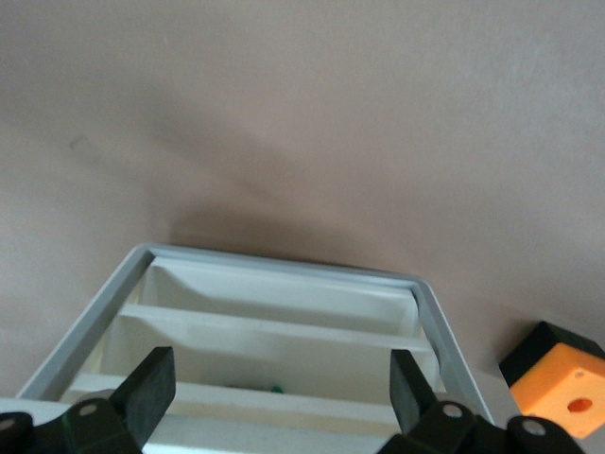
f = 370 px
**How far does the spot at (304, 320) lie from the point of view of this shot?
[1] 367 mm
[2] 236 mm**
1

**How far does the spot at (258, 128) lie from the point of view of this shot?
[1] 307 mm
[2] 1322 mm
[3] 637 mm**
1

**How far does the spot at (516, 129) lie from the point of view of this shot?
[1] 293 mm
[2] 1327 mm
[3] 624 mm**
1

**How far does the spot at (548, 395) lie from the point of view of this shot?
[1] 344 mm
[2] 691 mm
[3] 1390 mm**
1

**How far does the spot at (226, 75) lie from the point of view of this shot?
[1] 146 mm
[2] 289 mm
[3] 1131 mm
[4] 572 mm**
2

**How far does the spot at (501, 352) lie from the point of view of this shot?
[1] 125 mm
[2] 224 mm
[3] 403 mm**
3

